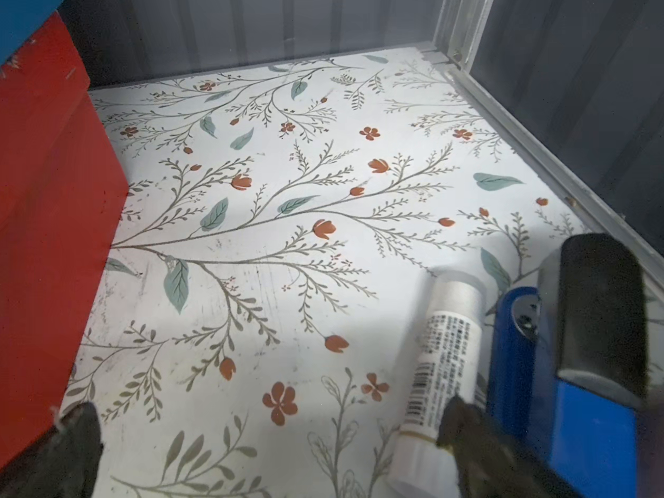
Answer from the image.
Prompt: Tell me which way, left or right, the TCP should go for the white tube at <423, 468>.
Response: right

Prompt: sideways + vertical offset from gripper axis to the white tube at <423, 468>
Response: right: 53 millimetres, down: 47 millimetres

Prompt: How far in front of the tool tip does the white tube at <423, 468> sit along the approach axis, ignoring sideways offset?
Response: 17 millimetres

